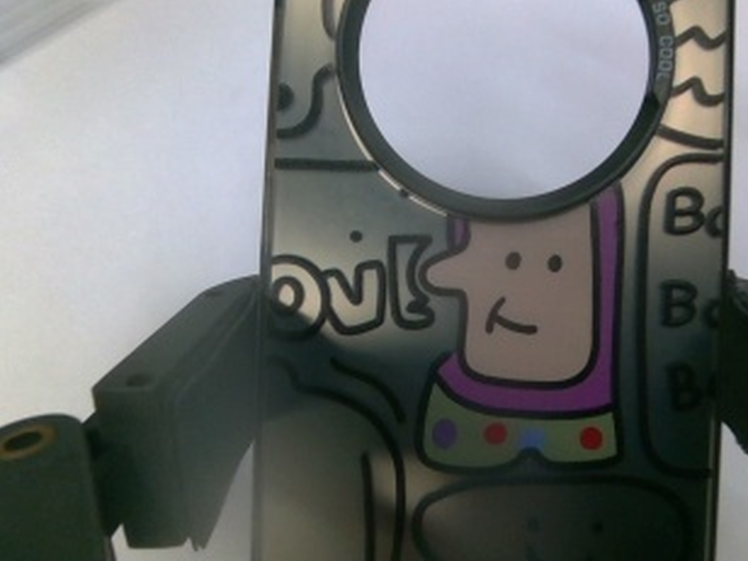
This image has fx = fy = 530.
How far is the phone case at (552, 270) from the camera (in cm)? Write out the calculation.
True span ≈ 6.9 cm
Endpoints: (264, 262), (722, 276)
Span in the image = √((722 - 264)² + (276 - 262)²) = 458 px
Distance from the camera = focal length · true span / span in the image = 530 · 6.9 / 458 = 8.0 cm
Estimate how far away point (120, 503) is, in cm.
6.2
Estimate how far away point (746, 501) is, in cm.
13.6
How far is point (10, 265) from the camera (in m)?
0.178
